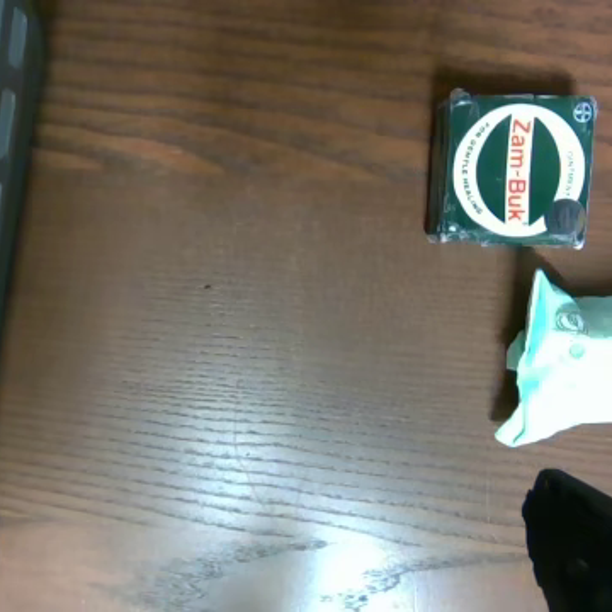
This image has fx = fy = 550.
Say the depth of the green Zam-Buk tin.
about 233 mm
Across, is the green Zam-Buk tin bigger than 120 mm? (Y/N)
N
